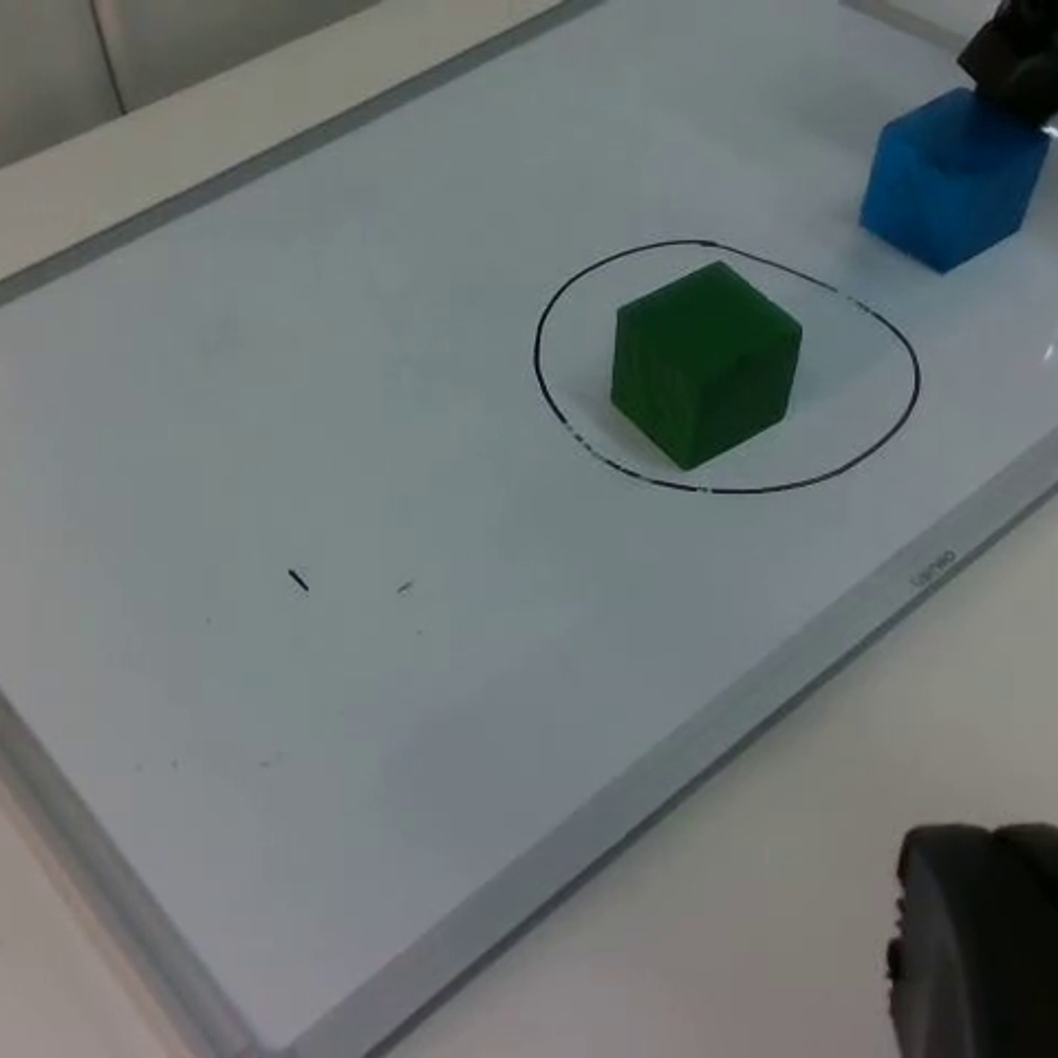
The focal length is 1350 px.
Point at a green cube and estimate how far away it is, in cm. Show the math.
Location: (708, 364)
Edge pixels: (617, 407), (793, 319)
Size in pixels = sqrt((793 - 617)**2 + (407 - 319)**2) = 197 px
Actual size ~ 7.5 cm
Distance from the camera = focal length * actual size / size in pixels = 1350 * 7.5 / 197 = 51.4 cm
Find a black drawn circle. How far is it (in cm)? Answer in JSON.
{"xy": [909, 380], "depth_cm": 55.1}
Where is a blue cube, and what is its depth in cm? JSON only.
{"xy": [946, 179], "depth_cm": 57.7}
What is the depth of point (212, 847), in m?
0.433
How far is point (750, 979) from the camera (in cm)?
39.6
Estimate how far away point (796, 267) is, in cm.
60.1
